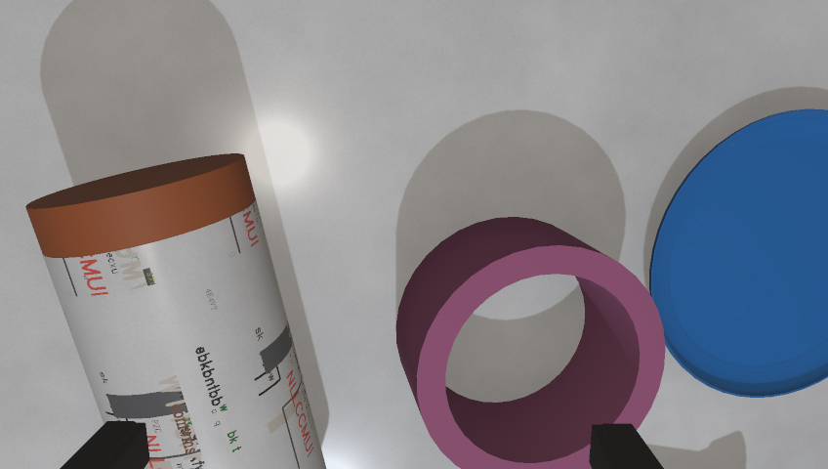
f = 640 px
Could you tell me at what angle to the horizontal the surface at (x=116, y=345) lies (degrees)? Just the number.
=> 22
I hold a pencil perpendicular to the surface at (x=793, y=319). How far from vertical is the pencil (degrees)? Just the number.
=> 0
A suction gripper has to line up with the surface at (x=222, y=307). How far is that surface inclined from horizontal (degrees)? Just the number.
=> 35
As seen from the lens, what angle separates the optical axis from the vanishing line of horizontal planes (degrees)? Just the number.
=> 73
